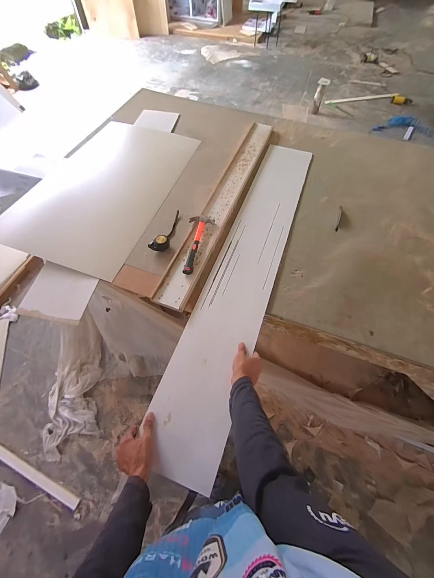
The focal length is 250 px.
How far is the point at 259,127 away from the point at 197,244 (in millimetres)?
802

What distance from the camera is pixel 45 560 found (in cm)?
103.6

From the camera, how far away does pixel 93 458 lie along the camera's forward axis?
1.218 metres

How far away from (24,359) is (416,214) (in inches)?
82.93

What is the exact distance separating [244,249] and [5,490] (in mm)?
1532

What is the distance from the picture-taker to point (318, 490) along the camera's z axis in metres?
1.132

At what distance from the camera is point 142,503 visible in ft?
1.574

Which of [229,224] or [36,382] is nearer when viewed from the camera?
[229,224]

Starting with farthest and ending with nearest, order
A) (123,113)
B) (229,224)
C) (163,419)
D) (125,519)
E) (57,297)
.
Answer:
(123,113)
(229,224)
(57,297)
(163,419)
(125,519)

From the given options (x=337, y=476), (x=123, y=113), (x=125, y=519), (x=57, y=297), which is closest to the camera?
(x=125, y=519)

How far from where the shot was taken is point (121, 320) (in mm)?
1338

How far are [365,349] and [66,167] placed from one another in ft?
4.515

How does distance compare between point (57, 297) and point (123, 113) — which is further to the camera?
point (123, 113)

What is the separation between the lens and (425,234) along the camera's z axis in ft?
3.204

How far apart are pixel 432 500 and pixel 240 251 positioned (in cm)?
138.9

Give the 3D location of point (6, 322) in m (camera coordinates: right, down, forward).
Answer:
(-1.301, 0.204, 1.524)

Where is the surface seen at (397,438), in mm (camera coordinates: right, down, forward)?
(884, 733, 1208)

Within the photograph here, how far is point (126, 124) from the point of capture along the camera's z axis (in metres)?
1.275

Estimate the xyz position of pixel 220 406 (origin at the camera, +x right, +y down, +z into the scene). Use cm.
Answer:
(0.8, 30.8, 64.6)

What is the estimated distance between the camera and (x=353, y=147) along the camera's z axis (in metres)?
1.205

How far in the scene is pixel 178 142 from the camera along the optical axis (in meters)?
1.251

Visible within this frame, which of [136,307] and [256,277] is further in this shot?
[136,307]

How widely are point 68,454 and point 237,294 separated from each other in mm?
1201
